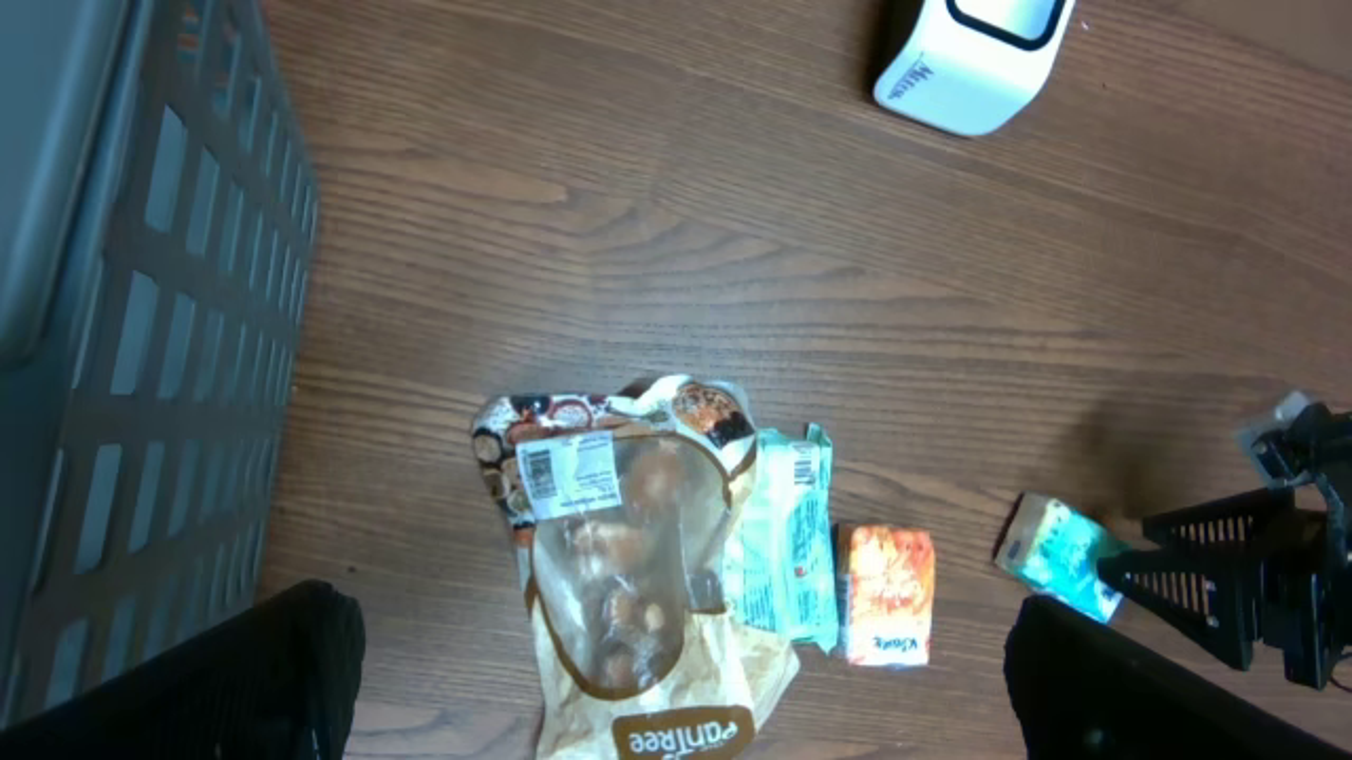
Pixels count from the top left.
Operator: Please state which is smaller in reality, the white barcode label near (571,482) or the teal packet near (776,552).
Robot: white barcode label
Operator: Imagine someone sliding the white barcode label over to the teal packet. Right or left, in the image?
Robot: right
